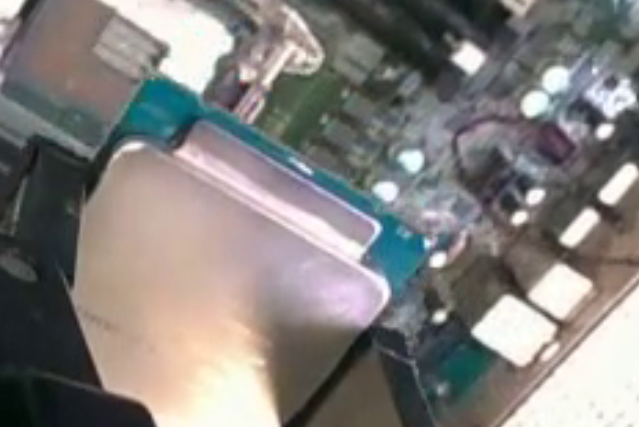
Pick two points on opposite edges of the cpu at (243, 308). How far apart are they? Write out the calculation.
Real size ~ 4.0 cm
Edges: (91, 184), (326, 376)
Apparent size = sqrt((326 - 91)**2 + (376 - 184)**2) = 303 px
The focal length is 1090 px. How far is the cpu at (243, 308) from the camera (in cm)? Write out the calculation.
Distance from the camera = focal length * real size / apparent size = 1090 * 4.0 / 303 = 14.4 cm
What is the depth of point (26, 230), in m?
0.124
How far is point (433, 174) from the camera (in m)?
0.350
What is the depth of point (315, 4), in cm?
32.1
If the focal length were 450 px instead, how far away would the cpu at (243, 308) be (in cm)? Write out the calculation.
Distance from the camera = focal length * real size / apparent size = 450 * 4.0 / 303 = 5.9 cm
